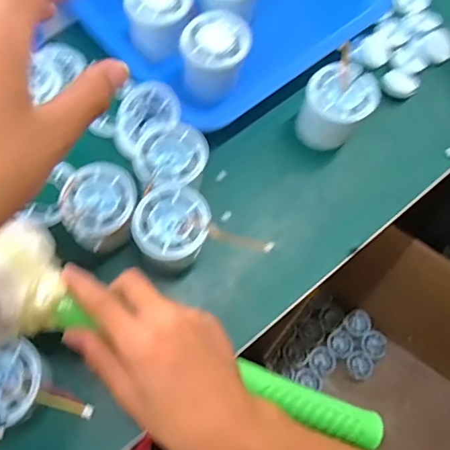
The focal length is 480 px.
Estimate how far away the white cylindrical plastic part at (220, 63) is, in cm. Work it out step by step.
Endpoints: (213, 10), (213, 104)
Real size ≈ 8.5 cm
Size in pixels = 104 - 10 = 94 px
Distance from the camera = focal length · real size / size in pixels = 480 · 8.5 / 94 = 43.4 cm
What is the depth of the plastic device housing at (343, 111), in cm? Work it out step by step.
Endpoints: (371, 73), (304, 145)
Real size ≈ 8.6 cm
Size in pixels = √((371 - 304)² + (145 - 73)²) = 98 px
Distance from the camera = focal length · real size / size in pixels = 480 · 8.6 / 98 = 42.1 cm
